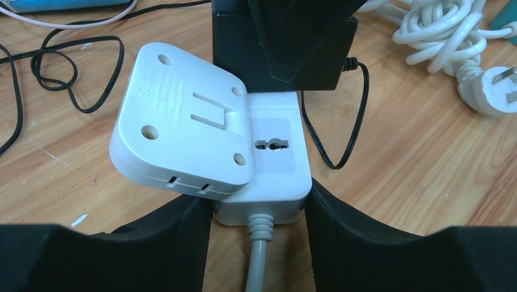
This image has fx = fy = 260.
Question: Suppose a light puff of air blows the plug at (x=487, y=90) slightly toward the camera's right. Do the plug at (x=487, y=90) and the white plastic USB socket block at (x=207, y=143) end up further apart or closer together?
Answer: further apart

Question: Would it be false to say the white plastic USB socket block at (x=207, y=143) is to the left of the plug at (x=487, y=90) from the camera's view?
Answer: no

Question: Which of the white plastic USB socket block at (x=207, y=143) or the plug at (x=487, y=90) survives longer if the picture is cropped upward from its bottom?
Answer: the plug

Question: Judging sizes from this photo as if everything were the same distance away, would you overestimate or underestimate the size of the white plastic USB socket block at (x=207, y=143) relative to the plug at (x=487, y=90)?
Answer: overestimate

